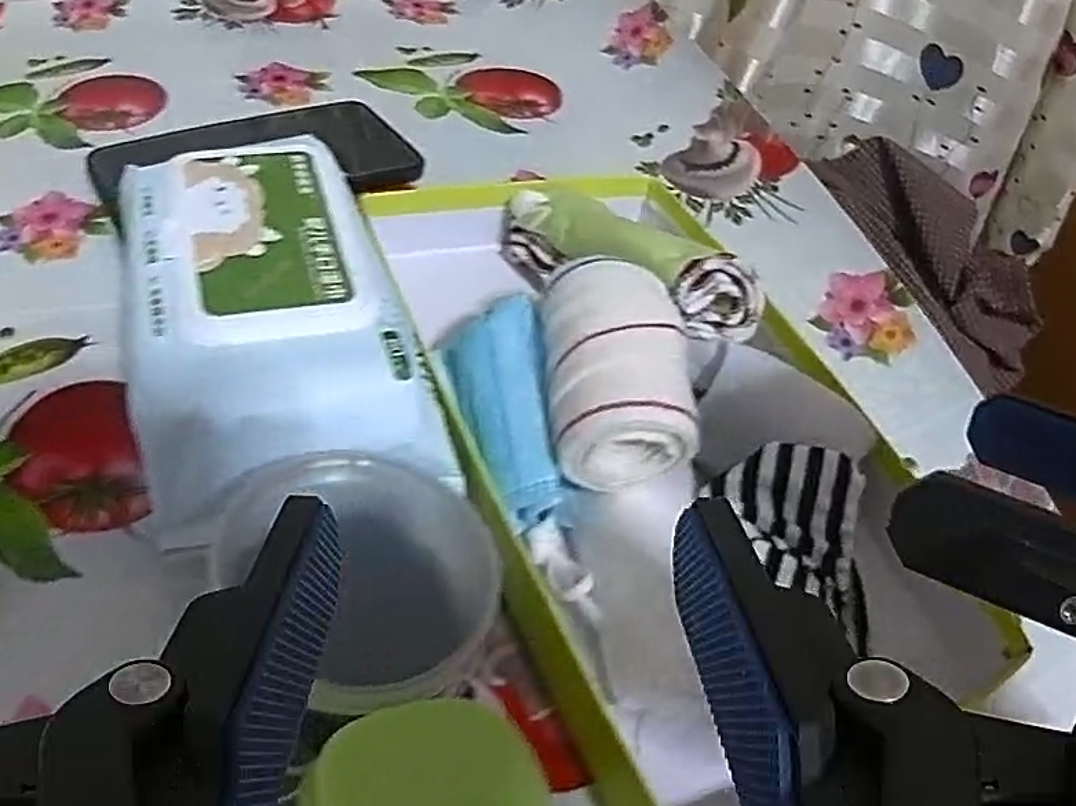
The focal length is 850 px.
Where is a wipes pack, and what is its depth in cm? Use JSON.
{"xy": [270, 339], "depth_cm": 24.0}
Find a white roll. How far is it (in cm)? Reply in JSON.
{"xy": [615, 345], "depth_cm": 25.9}
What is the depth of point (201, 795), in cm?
6.6
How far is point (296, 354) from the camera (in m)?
0.240
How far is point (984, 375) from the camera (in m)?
0.638
